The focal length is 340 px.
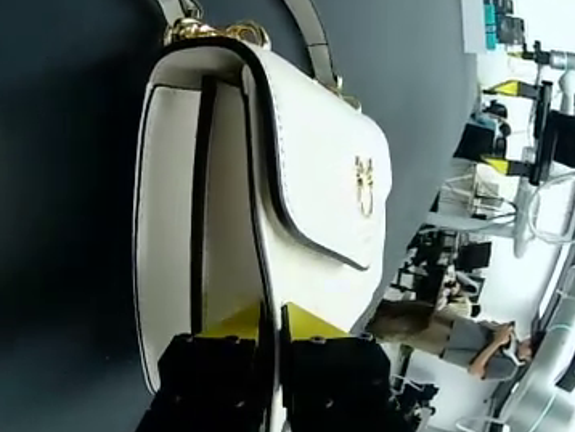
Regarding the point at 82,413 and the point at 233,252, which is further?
the point at 82,413

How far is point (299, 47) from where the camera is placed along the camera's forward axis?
0.750 ft

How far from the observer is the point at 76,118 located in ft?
0.371

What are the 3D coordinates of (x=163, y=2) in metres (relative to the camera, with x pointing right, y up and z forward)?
(-0.056, 0.095, 0.123)

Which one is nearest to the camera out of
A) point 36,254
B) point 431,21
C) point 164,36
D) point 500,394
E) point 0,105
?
point 0,105

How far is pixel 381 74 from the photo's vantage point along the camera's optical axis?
0.373 metres

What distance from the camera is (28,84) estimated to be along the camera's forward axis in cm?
9.2

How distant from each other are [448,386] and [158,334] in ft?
22.734

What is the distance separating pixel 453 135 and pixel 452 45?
30.5 cm

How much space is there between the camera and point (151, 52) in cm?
13.5

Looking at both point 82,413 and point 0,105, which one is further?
point 82,413

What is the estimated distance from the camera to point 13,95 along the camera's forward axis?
0.290ft

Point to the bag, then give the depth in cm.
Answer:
(305, 174), 11.6 cm

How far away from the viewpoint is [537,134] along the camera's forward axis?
376 mm

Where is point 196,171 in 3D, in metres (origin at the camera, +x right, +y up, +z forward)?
(-0.031, 0.015, 0.112)

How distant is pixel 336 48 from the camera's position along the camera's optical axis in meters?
0.275

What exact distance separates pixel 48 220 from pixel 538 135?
20.98 inches

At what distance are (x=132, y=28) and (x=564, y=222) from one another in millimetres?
5540
